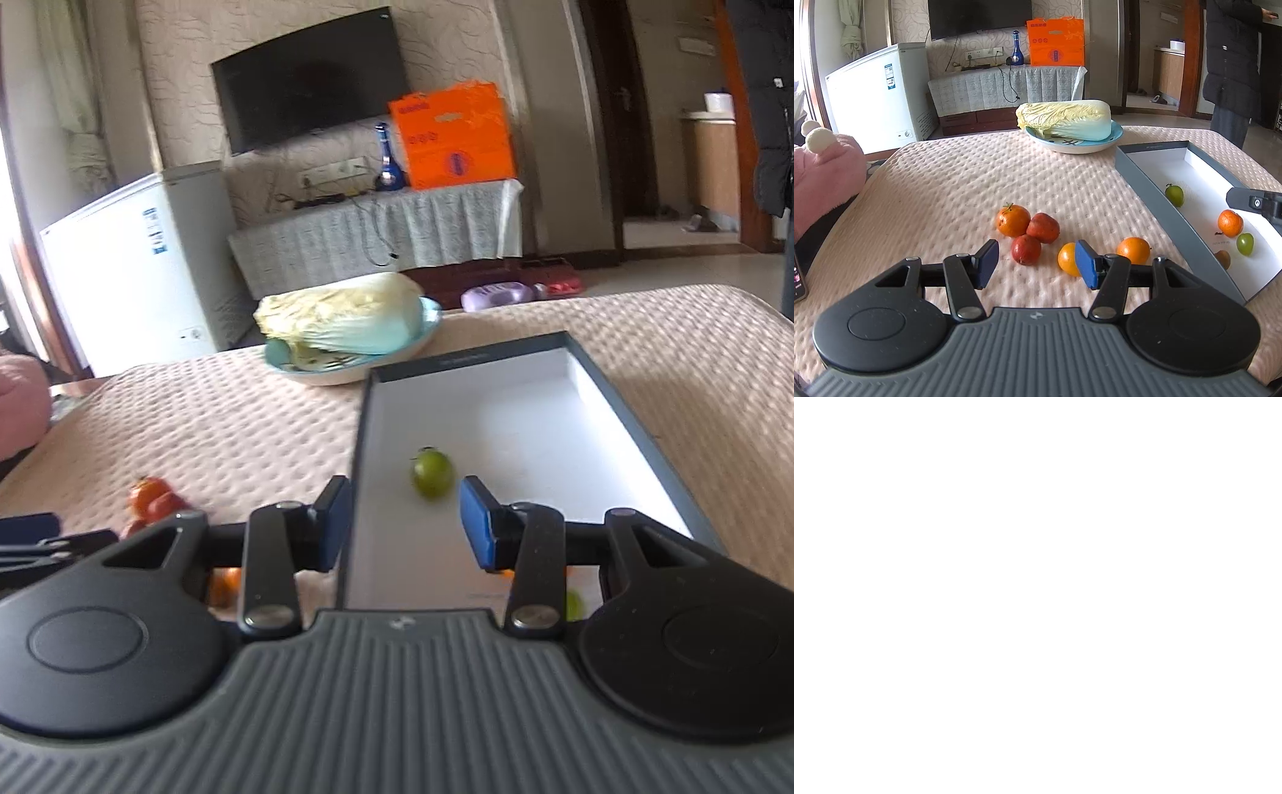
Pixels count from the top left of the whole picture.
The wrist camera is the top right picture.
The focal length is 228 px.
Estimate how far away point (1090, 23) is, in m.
1.608
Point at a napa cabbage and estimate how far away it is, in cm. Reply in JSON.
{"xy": [1064, 124], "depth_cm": 43.0}
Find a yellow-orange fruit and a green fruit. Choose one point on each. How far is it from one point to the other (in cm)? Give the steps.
Yellow-orange fruit: at (1066, 259), depth ~ 20.6 cm
Green fruit: at (1174, 195), depth ~ 27.4 cm
Gap across the image ~ 17.2 cm
Depth gap = 27.4 - 20.6 = 6.8 cm
Distance = sqrt(gap across the image**2 + depth gap**2) = sqrt(17.2**2 + 6.8**2) = 18.5 cm
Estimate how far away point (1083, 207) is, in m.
0.301
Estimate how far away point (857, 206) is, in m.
0.316
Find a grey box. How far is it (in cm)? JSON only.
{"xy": [1175, 214], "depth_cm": 22.3}
